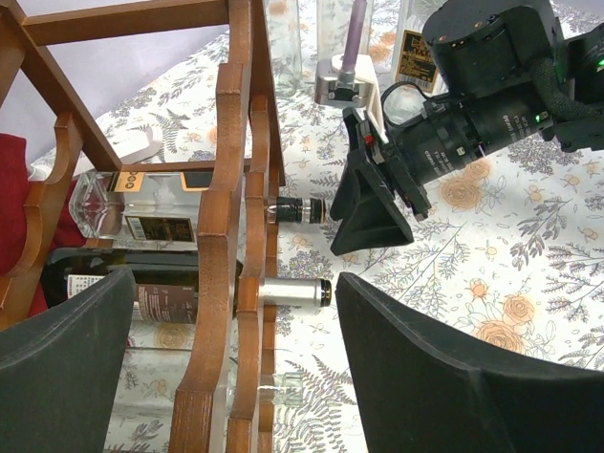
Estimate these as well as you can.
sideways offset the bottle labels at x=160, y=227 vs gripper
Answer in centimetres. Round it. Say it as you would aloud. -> Left nine centimetres
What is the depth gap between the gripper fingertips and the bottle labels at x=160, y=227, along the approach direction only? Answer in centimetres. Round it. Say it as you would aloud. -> Twenty-one centimetres
